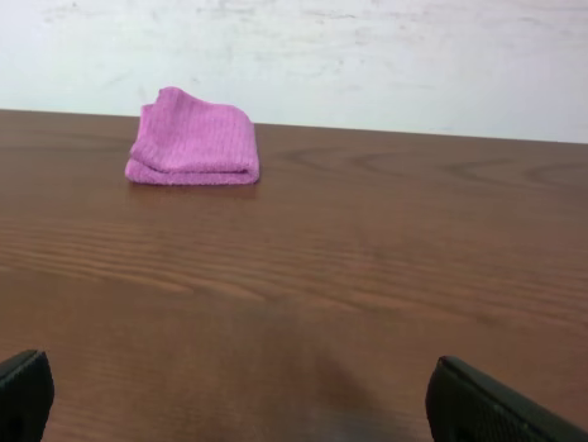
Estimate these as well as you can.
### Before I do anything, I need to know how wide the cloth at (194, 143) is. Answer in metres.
0.143 m

